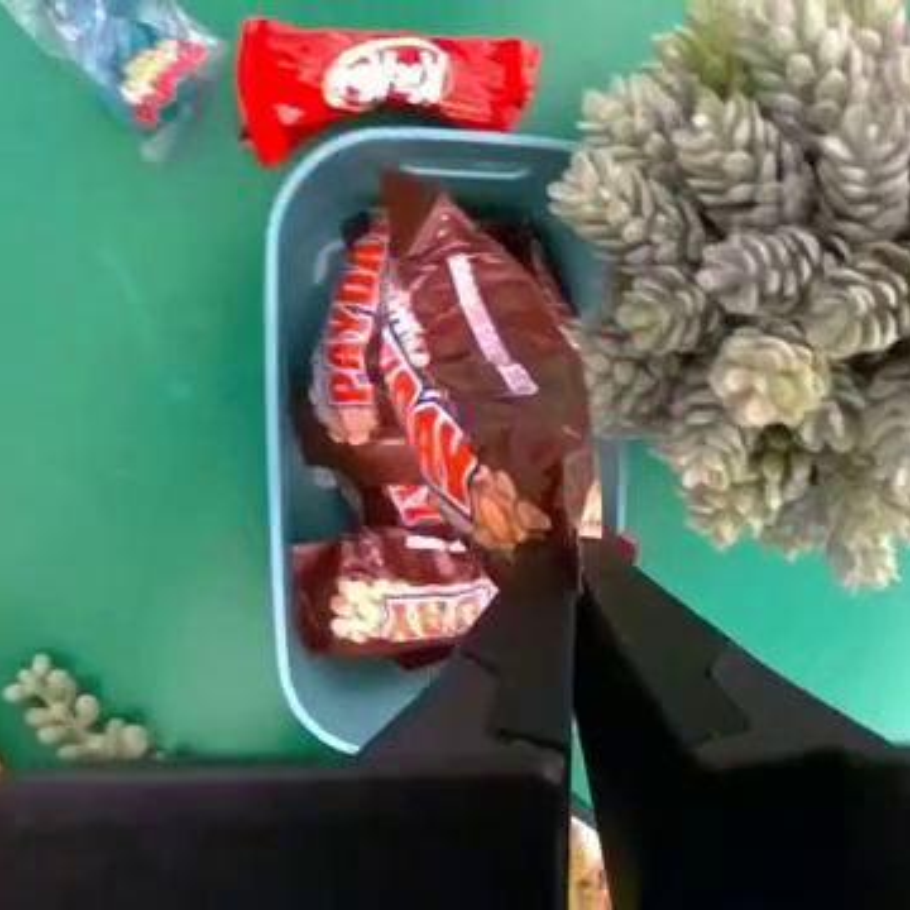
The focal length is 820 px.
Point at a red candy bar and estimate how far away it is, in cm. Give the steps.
Location: (319, 74)
Edges: (238, 91), (532, 91)
Size in the image = 532 − 238 = 294 px
Real size ≈ 8.2 cm
Depth = focal length × real size / size in the image = 820 × 8.2 / 294 = 22.9 cm
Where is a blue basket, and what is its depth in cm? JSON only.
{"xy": [347, 696], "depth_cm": 22.2}
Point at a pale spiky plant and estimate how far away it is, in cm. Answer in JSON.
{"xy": [843, 188], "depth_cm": 15.6}
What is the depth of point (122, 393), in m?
0.234
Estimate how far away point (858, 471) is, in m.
0.178
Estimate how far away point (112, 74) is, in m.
0.215
